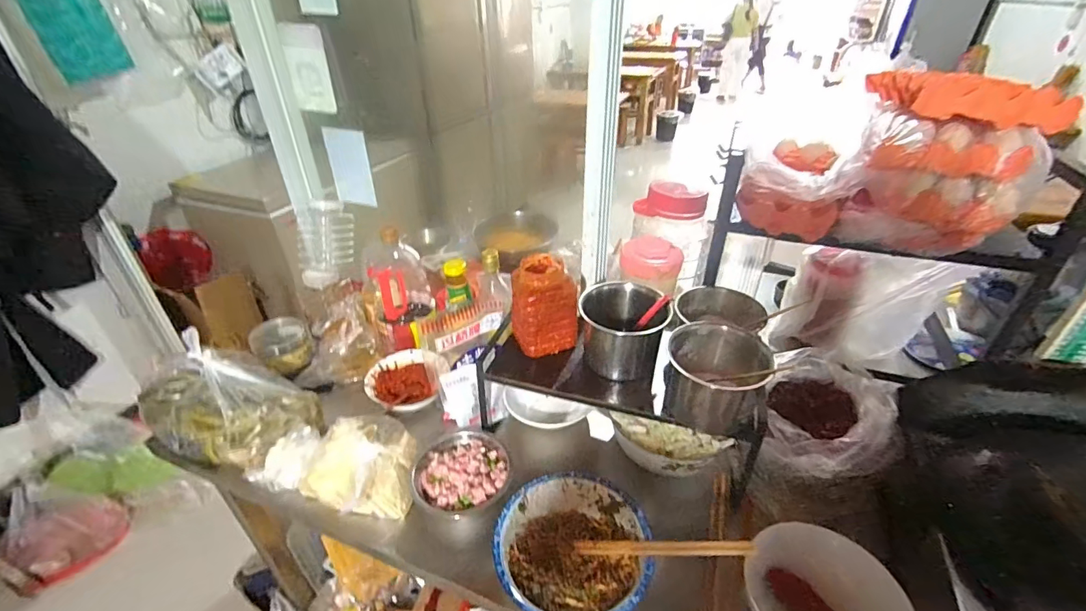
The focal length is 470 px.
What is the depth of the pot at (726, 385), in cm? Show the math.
Endpoints: (718, 322), (719, 435)
Actual span: about 15.5 cm
Span in the image = sqrt((719 - 718)^2 + (435 - 322)^2) = 113 px
Distance = focal length * actual span / span in the image = 470 * 15.5 / 113 = 64.5 cm
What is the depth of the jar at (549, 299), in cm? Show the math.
Endpoints: (546, 253), (544, 356)
Actual span: about 16.7 cm
Span in the image = sqrt((546 - 544)^2 + (356 - 253)^2) = 103 px
Distance = focal length * actual span / span in the image = 470 * 16.7 / 103 = 76.2 cm
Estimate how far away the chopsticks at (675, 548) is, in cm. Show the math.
Endpoints: (575, 548), (754, 548)
Actual span: about 22.3 cm
Span in the image = 754 - 575 = 179 px
Distance = focal length * actual span / span in the image = 470 * 22.3 / 179 = 58.6 cm
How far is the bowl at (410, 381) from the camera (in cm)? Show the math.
Endpoints: (363, 380), (438, 381)
Actual span: about 14.2 cm
Span in the image = sqrt((438 - 363)^2 + (381 - 380)^2) = 75 px
Distance = focal length * actual span / span in the image = 470 * 14.2 / 75 = 89.0 cm
